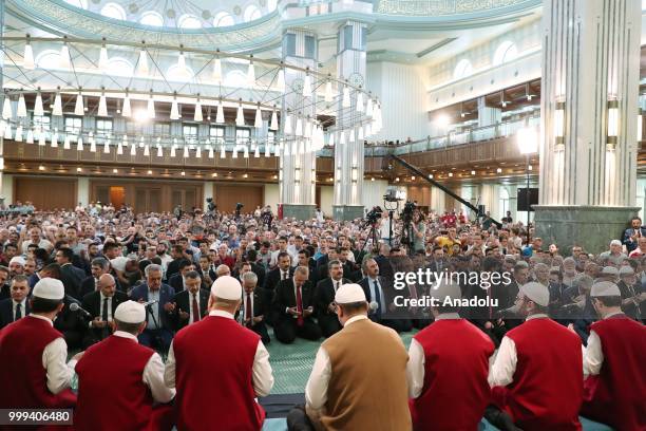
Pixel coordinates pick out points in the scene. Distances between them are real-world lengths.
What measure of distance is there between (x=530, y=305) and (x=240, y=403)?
198 cm

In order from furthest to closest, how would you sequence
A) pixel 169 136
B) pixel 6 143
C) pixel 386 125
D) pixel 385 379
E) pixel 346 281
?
pixel 386 125 > pixel 6 143 > pixel 169 136 > pixel 346 281 > pixel 385 379

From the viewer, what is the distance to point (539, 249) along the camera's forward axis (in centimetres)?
986

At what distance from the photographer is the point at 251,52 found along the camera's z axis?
93.2ft

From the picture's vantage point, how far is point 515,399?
3176mm

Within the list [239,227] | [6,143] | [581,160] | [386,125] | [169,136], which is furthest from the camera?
[386,125]

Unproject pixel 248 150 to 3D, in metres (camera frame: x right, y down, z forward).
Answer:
(-3.86, -3.36, 25.22)

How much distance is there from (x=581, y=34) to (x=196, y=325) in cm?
1027

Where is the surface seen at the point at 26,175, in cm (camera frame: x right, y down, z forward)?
(-1672, -223, 2748)

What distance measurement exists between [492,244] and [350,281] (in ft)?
11.6

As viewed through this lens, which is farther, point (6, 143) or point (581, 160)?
point (6, 143)

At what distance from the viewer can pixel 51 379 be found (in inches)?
119

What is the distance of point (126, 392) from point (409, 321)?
487 centimetres

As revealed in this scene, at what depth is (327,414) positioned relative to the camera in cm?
287

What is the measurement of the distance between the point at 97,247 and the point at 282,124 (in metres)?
8.73

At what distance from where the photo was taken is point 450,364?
296cm

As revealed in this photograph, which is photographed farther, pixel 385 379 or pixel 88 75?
pixel 88 75

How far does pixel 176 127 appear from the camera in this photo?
29.4 meters

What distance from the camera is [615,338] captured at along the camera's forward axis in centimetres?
332

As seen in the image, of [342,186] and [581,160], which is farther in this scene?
[342,186]

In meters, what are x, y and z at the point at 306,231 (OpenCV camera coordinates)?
(-0.44, 0.44, 13.01)

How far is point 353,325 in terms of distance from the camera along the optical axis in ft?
9.43

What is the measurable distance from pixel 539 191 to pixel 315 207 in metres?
12.5
